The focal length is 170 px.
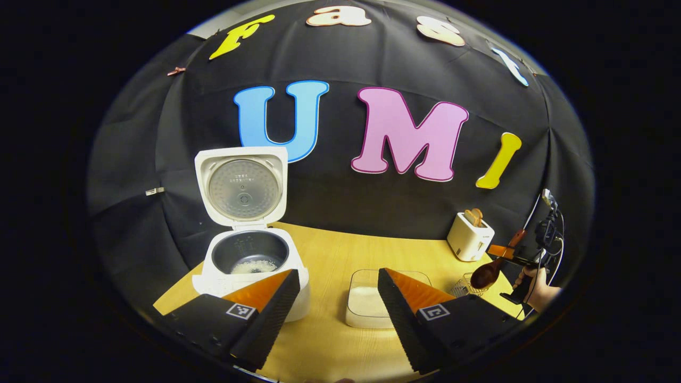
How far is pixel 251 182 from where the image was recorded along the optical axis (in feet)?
1.299

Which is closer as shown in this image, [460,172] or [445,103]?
[445,103]

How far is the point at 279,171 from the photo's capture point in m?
0.412

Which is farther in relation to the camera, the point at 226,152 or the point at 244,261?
the point at 244,261

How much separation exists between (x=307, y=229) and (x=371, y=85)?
0.679 metres

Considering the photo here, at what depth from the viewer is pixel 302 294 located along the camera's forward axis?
247mm

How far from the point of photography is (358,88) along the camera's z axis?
1.283 feet

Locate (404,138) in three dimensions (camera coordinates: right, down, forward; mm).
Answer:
(194, -199, 460)

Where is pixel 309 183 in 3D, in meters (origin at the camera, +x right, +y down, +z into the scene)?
(-0.104, -0.053, 0.591)

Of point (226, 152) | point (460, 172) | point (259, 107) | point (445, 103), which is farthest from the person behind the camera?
point (460, 172)

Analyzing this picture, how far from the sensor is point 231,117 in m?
0.457

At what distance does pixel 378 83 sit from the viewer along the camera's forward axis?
37.5 centimetres

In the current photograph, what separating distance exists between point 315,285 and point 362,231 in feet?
1.104

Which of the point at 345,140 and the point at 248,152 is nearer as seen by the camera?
the point at 248,152

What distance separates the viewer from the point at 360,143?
49.1cm

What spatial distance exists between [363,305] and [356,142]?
20.52 inches

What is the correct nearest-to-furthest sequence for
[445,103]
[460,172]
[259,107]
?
[445,103], [259,107], [460,172]

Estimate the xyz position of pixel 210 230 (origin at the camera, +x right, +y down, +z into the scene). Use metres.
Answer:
(-0.673, 0.197, 0.693)

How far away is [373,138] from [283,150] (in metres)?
0.264

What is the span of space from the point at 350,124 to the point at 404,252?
1.877 ft

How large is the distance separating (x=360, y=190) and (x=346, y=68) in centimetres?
45.6

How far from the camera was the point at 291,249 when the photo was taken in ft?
1.291

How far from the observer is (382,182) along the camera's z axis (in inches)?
22.00
